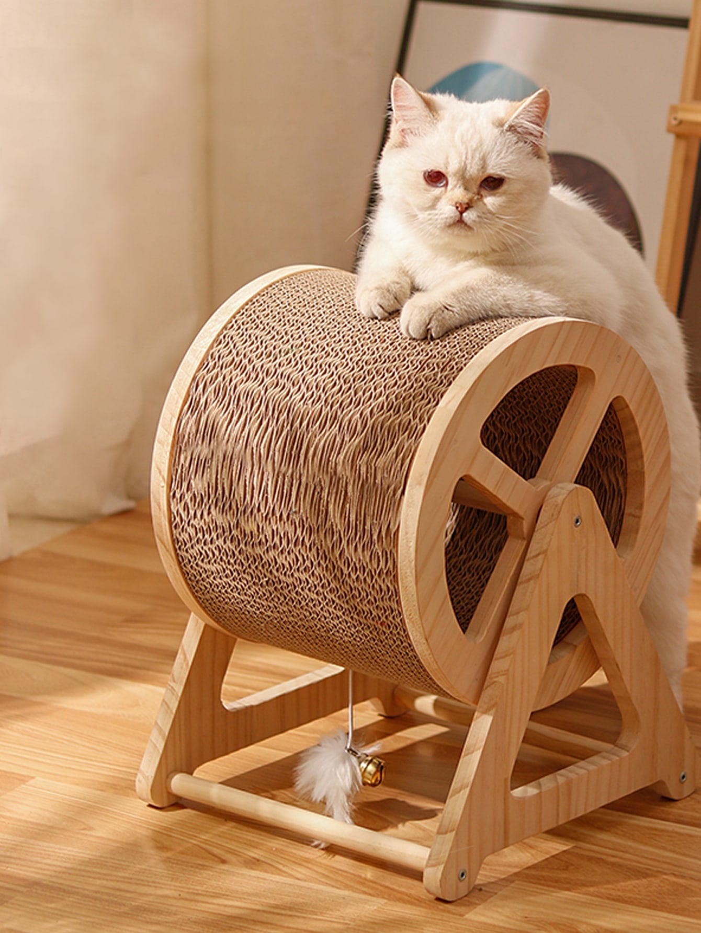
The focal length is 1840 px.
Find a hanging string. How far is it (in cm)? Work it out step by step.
Position in the image: (350, 711)
Opposite edges: (348, 751), (350, 669)
Size in the image = sqrt((350 - 348)**2 + (751 - 669)**2) = 82 px
True size ~ 6.7 cm
Depth = focal length * true size / size in the image = 1840 * 6.7 / 82 = 150.3 cm
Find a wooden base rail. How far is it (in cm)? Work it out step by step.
Position in the image: (298, 821)
Opposite edges: (168, 780), (426, 860)
Size in the image = sqrt((426 - 168)**2 + (860 - 780)**2) = 270 px
True size ~ 20.5 cm
Depth = focal length * true size / size in the image = 1840 * 20.5 / 270 = 139.7 cm
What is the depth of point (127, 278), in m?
2.180
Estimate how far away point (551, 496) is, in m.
1.363
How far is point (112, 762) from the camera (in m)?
1.554
